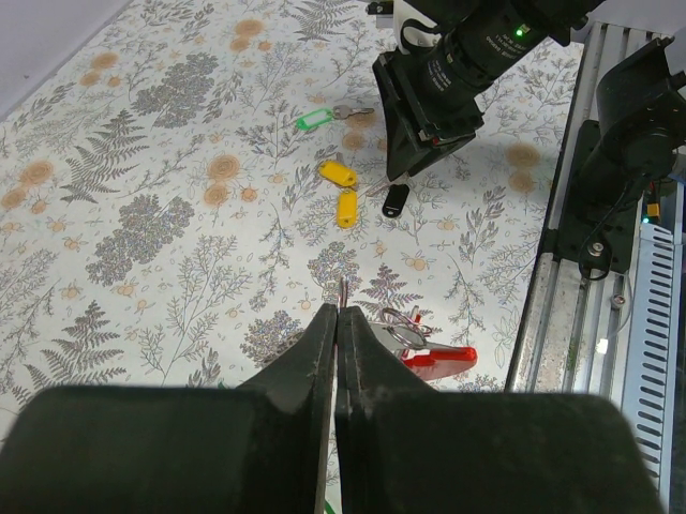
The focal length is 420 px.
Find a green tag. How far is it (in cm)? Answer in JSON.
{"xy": [319, 117], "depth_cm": 53.4}
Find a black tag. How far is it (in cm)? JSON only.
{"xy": [399, 192], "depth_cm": 46.7}
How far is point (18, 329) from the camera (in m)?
0.414
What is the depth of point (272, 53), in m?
0.603
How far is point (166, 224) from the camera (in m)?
0.466
